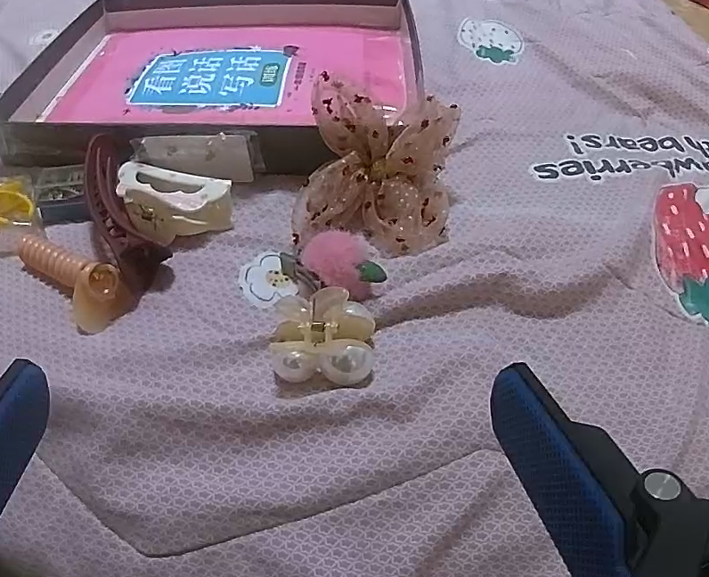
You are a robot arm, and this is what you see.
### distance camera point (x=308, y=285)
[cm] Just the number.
26

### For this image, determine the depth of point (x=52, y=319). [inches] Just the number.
10

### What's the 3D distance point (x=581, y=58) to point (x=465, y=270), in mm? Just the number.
283

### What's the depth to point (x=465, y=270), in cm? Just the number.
28

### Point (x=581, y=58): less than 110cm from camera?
yep

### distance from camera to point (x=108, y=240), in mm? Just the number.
260

